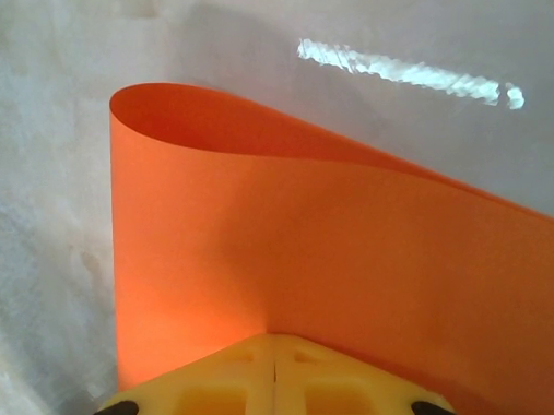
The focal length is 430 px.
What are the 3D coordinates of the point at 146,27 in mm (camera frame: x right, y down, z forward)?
(-27, -37, 88)

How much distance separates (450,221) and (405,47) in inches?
1.07

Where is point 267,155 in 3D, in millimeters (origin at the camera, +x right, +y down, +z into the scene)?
(-2, -10, 82)

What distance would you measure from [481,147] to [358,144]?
1.8 centimetres

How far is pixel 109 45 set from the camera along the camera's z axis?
9.6 centimetres

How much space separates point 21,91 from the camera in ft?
0.401

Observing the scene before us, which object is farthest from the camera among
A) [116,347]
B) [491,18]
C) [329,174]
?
[116,347]

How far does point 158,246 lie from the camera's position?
0.343ft

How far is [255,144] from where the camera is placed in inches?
3.28

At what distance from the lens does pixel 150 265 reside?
0.109 meters

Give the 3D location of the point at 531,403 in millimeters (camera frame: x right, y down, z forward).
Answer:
(41, 32, 70)

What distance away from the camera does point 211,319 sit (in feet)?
0.341

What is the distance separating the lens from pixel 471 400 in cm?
7.6

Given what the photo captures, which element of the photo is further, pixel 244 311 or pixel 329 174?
pixel 244 311

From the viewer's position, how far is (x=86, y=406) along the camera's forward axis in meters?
0.159

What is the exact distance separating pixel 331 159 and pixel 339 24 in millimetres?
22

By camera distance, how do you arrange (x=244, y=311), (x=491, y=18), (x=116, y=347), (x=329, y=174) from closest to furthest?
(x=491, y=18) → (x=329, y=174) → (x=244, y=311) → (x=116, y=347)

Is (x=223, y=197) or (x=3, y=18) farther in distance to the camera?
(x=3, y=18)

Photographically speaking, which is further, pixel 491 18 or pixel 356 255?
pixel 356 255

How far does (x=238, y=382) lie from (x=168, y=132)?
0.174 feet

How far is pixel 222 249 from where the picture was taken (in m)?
0.094

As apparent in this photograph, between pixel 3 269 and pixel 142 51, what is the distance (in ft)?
0.402

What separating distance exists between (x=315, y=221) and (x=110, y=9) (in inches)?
2.53
